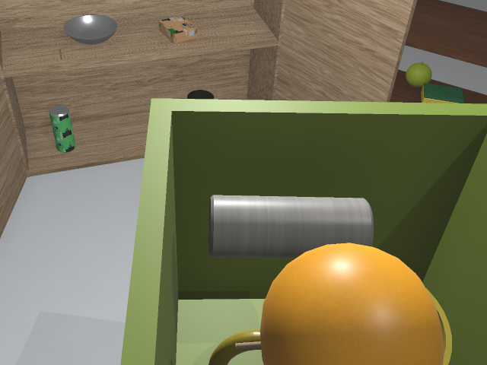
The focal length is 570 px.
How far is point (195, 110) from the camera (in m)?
0.30
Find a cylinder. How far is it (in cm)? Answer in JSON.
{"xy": [284, 225], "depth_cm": 28.9}
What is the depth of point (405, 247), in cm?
38.8
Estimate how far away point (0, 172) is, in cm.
138.0
